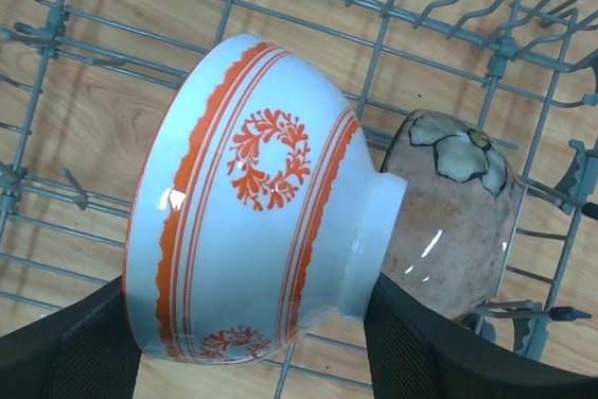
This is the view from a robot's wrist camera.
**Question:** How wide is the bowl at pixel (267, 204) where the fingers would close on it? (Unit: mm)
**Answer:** approximately 65 mm

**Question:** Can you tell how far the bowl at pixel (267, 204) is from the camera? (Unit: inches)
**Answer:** approximately 4.3 in

